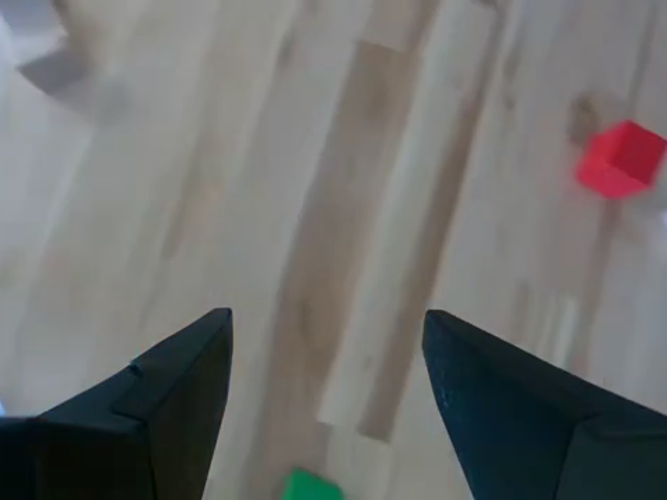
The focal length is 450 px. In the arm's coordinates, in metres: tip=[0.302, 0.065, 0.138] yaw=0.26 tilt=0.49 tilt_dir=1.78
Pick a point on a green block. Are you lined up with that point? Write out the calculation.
Green block: pixel (302, 479)
Going straight down, the gripper lands at: (305, 325)
Gap right in the picture ≈ -0.002 m
Gap up in the picture ≈ -0.085 m
Picture right, in the arm's axes = (cos(yaw), sin(yaw)) = (cos(0.26), sin(0.26)) = (0.966, 0.257)
Picture up, in the arm's axes = (-sin(yaw), cos(yaw)) = (-0.257, 0.966)
Move = gap right * picture right + gap up * picture up = -0.002 * (0.966, 0.257) + (-0.085) * (-0.257, 0.966) = (0.020, -0.083) m
Goal = tip + move = (0.302, 0.065) + (0.020, -0.083) = (0.322, -0.018) m
Length of the move = sqrt(0.020^2 + (-0.083)^2) = 0.085 m
Lined up (within 0.02 m)? 0.085 >= 0.02, so no
